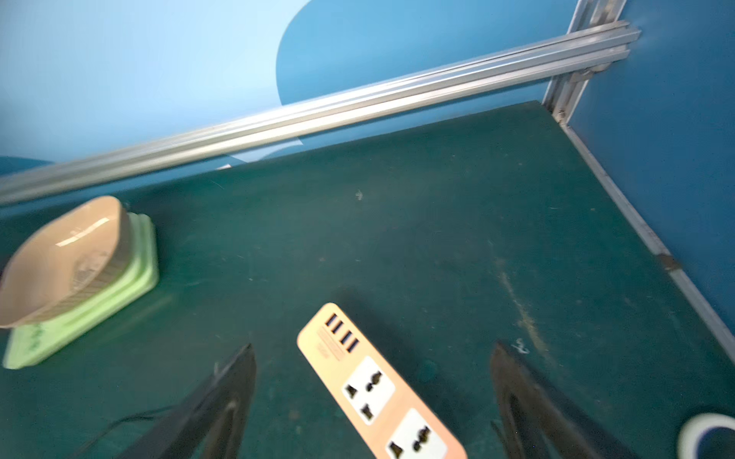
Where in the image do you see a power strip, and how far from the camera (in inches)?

column 378, row 390, 8 inches

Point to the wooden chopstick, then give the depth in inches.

I can't see the wooden chopstick here.

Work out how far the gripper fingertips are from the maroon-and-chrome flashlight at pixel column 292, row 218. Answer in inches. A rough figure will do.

This image doesn't seem to have a maroon-and-chrome flashlight in it.

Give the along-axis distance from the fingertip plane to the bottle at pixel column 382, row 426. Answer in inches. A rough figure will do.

I can't answer that: there isn't a bottle in the photo.

